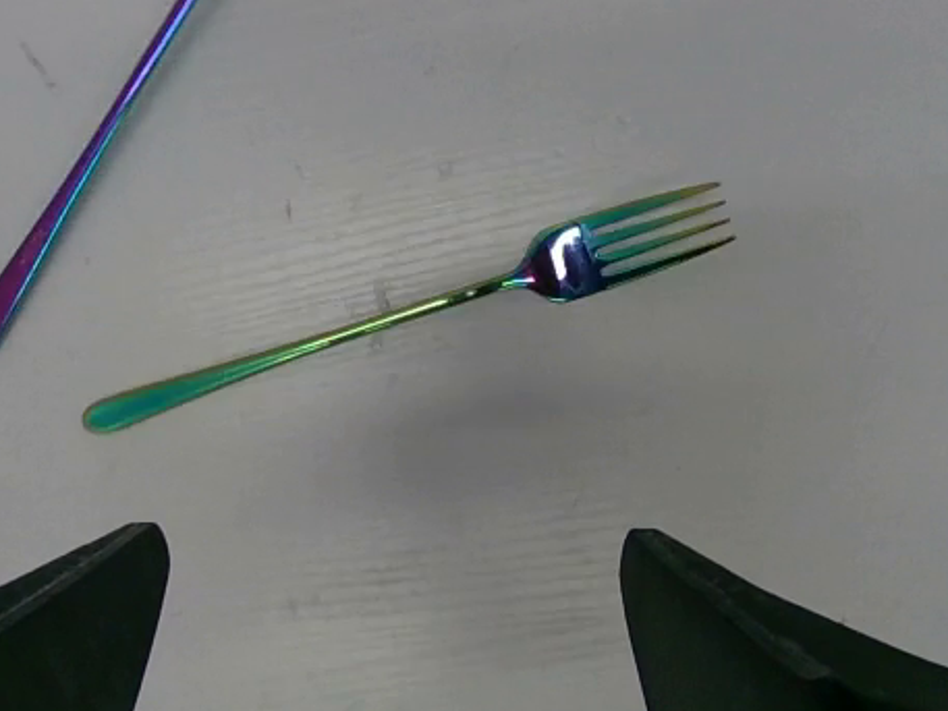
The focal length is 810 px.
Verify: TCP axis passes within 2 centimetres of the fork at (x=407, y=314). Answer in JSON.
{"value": false}
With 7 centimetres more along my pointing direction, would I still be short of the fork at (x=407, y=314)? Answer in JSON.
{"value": true}
